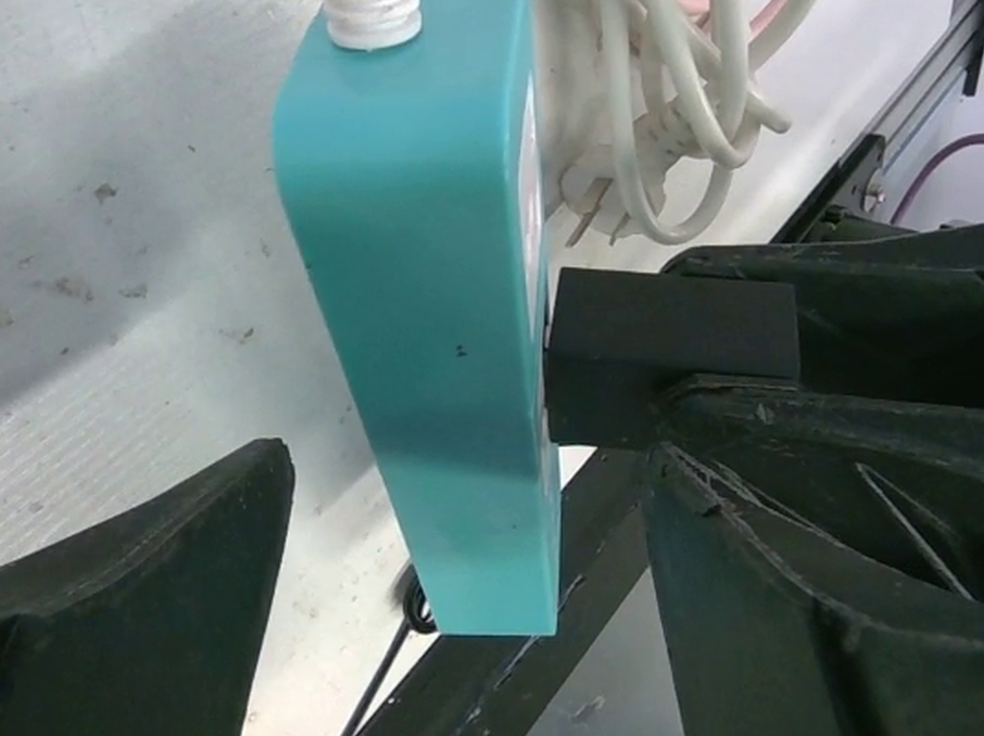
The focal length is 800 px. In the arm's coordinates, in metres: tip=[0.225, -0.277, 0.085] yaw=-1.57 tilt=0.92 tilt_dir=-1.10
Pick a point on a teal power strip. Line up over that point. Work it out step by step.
Teal power strip: pixel (405, 136)
Where the gripper would land: (463, 455)
Gap right in the image ~ -0.019 m
Gap up in the image ~ 0.065 m
Image right, in the arm's axes = (cos(yaw), sin(yaw)) = (cos(-1.57), sin(-1.57)) = (0.001, -1.000)
Image up, in the arm's axes = (-sin(yaw), cos(yaw)) = (1.000, 0.001)
Move = gap right * image right + gap up * image up = -0.019 * (0.001, -1.000) + 0.065 * (1.000, 0.001) = (0.065, 0.019) m
Goal = tip + move = (0.225, -0.277) + (0.065, 0.019) = (0.290, -0.258) m
Length of the move = sqrt(0.065**2 + 0.019**2) = 0.068 m
Lined up already (within 0.02 m)? 0.068 >= 0.02, so no
